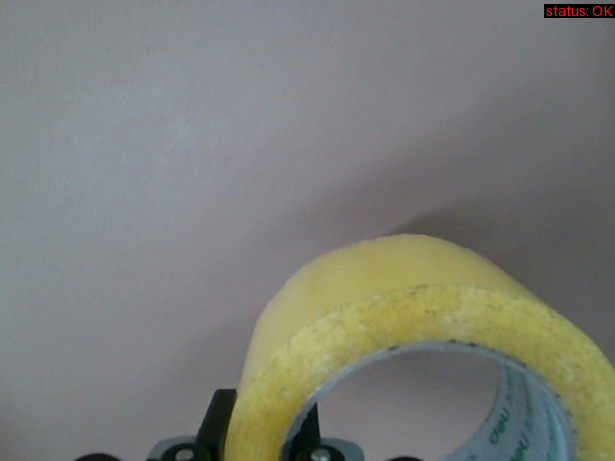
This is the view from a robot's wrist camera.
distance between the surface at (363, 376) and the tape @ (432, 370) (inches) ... 1.6
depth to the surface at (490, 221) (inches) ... 10.5
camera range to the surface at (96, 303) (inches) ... 11.5
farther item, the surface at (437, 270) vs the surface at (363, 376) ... surface at (363, 376)
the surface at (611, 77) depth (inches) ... 9.8
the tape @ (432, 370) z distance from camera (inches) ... 11.0
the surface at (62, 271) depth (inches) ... 11.5
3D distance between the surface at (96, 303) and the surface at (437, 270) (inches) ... 9.4
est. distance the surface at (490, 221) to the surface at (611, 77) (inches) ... 3.7
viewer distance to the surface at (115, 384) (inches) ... 11.9
